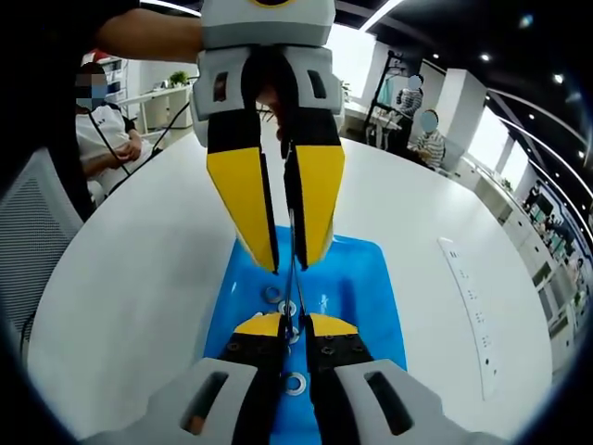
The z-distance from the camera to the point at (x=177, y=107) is 228.8 cm.
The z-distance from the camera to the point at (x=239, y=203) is 6.7 cm.
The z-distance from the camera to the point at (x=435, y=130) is 139.3 cm.
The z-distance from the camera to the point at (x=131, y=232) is 17.7 cm.
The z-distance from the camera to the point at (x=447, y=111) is 240.1 cm.
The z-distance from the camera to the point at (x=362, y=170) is 42.5 cm.
